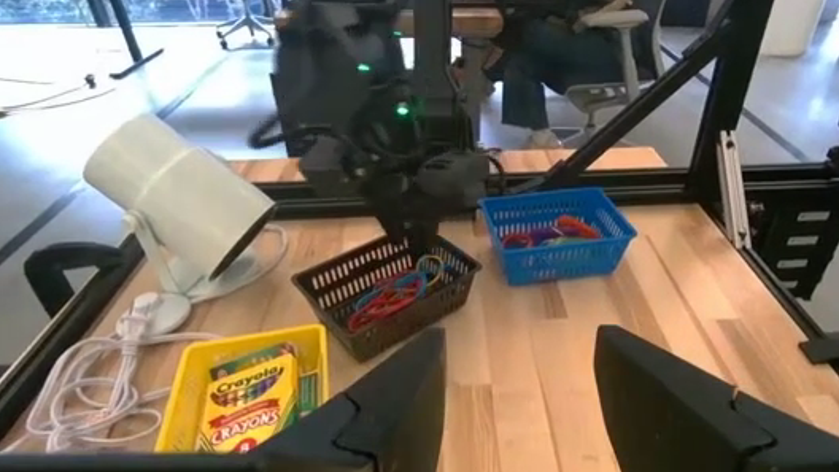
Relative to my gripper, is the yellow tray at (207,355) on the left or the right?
left
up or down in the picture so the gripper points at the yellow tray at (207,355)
down
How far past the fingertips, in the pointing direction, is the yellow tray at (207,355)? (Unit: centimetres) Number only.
27.6
